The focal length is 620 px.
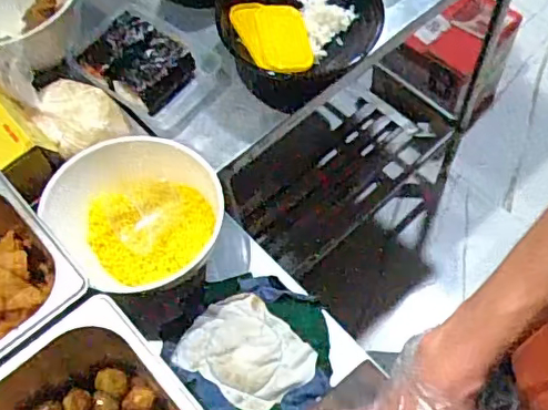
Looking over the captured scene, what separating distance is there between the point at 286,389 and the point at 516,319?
250mm

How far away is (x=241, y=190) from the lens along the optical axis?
144.9cm

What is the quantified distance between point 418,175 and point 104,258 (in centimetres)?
107.5

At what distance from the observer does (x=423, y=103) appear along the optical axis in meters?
1.485

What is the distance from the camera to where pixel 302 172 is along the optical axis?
1488 millimetres

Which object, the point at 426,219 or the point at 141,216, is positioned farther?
the point at 426,219

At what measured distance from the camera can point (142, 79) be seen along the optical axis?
2.462ft

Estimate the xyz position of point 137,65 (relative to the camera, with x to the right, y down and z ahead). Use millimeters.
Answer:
(-165, -168, 754)

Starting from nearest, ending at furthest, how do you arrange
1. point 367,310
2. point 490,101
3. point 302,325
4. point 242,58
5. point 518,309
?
point 518,309 → point 302,325 → point 242,58 → point 367,310 → point 490,101

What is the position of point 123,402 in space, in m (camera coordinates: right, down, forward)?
(-0.131, 0.173, 0.547)

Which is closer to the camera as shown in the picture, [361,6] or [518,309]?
[518,309]

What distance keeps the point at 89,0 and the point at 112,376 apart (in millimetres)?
537

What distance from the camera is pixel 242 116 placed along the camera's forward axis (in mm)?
758

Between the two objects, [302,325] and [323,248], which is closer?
[302,325]

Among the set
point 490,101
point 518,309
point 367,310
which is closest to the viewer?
point 518,309

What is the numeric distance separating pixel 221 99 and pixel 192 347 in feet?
1.011

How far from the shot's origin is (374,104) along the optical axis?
1.483 m

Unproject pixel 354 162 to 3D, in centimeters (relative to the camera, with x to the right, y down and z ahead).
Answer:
(19.3, -10.3, 150.1)

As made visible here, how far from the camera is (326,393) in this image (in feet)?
1.860

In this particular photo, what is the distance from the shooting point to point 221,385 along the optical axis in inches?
23.69

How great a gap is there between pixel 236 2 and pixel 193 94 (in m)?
0.123

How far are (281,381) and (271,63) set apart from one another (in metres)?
0.351

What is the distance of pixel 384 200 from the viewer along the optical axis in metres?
1.532
